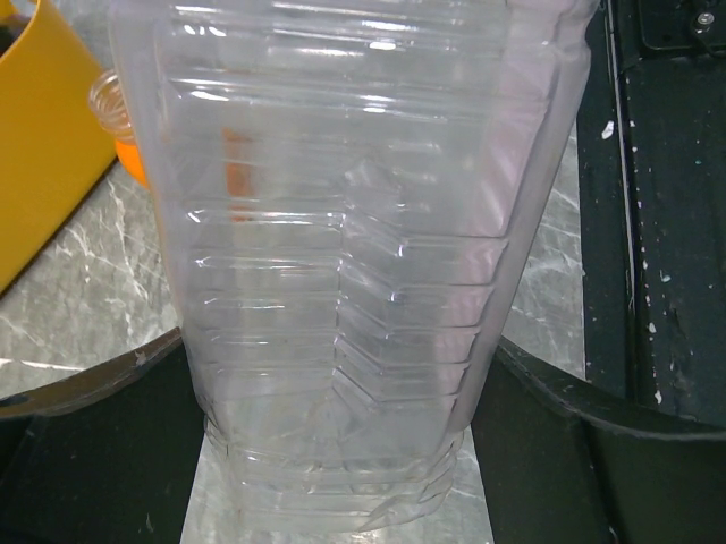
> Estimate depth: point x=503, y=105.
It's about 7.2 centimetres away.
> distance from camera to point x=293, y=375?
Its depth is about 10.2 centimetres.
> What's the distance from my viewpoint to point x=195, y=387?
11.5 centimetres.
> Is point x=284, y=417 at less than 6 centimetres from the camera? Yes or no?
No
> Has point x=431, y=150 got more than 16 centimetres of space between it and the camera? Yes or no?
No
